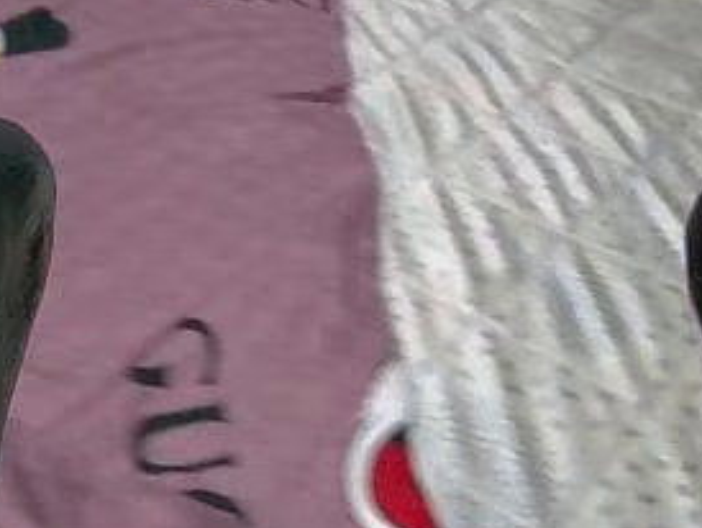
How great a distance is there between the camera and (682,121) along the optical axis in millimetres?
733

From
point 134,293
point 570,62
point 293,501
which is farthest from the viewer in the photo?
point 570,62

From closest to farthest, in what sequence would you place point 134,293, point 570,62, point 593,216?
1. point 134,293
2. point 593,216
3. point 570,62

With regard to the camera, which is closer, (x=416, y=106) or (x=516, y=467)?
(x=516, y=467)

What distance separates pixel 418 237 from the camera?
1.981 feet

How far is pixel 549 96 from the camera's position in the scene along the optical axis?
0.740 metres

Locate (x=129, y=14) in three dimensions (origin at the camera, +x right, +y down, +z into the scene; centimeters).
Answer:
(-15.8, -17.8, 72.2)

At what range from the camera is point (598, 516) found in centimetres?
47.7

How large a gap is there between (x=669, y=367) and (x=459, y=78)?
28.3 centimetres

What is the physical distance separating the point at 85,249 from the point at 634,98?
1.373 feet

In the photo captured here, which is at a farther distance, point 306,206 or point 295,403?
point 306,206

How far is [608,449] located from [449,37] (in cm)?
38.9

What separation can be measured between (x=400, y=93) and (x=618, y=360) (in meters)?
0.260

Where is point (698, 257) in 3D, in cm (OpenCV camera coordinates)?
(3.4, -0.1, 10.5)

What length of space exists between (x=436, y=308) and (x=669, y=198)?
19.5 centimetres

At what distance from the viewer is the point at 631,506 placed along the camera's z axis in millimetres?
482

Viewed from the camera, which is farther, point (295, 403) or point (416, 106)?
point (416, 106)

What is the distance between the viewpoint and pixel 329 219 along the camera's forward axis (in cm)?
56.4

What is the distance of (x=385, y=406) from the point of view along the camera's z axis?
47.5 cm

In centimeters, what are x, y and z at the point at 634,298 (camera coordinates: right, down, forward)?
(15.6, 1.8, 58.6)

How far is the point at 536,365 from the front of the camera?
1.771 feet

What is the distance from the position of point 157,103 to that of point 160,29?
0.304 ft

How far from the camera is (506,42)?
793mm
